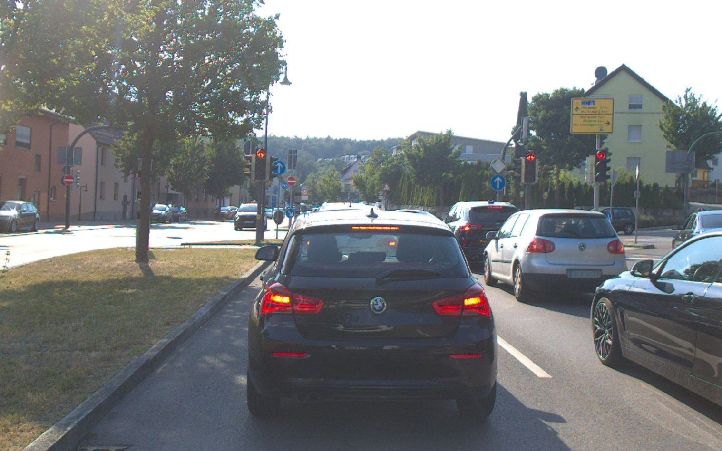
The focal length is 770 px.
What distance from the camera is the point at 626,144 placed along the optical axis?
69463mm

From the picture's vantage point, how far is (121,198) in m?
66.5

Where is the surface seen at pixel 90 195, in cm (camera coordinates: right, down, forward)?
(-2145, -227, 6026)

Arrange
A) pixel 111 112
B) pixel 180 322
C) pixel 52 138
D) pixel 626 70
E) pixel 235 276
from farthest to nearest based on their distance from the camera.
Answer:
pixel 626 70 > pixel 52 138 > pixel 111 112 > pixel 235 276 > pixel 180 322

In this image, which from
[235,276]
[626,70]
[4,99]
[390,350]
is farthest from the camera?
[626,70]

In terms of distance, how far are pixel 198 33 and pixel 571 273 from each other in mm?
8426

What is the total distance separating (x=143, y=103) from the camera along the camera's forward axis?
16460mm

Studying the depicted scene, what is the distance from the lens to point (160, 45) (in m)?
15.7

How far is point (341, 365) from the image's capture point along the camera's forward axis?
486 centimetres

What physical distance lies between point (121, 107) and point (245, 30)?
2958 millimetres

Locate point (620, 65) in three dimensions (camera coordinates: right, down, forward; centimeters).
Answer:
(2340, -1378, 6948)

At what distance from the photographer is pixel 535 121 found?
178 ft

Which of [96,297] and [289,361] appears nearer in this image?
[289,361]

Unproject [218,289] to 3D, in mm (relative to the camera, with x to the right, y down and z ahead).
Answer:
(-2321, 994, 12483)

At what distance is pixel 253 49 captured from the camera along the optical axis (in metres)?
16.1

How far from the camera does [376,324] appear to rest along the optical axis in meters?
4.87

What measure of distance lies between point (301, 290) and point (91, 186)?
5923 centimetres

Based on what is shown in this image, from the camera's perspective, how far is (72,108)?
15.3 metres

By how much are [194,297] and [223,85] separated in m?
6.30

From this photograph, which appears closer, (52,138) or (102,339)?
(102,339)

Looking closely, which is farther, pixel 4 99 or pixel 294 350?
pixel 4 99

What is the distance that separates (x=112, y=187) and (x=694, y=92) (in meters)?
47.3

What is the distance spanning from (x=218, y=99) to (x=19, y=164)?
3613 cm
